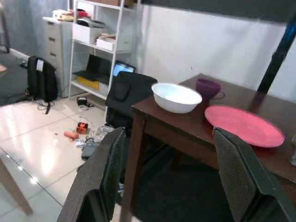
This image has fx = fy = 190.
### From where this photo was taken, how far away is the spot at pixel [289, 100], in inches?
Roughly 43.7 inches from the viewpoint.

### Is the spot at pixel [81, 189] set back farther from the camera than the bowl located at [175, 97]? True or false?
False

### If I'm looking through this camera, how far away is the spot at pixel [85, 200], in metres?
That's 0.063 metres.

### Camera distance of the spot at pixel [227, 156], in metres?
The spot at pixel [227, 156] sits about 0.090 metres away.

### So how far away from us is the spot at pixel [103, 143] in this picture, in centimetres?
That's 9.4 centimetres.

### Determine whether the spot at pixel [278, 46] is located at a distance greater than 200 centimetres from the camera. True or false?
False

